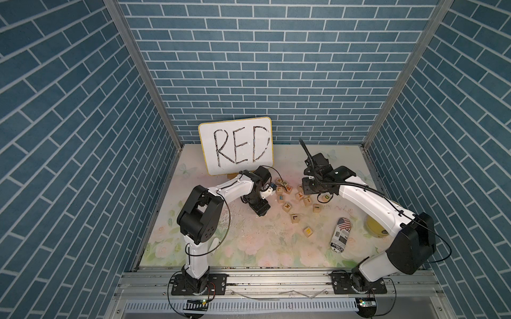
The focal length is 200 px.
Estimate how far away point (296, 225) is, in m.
0.908
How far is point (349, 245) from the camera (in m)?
0.852
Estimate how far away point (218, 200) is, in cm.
51.3
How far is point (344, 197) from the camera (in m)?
0.570
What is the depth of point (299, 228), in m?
0.898
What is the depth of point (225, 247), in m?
0.845
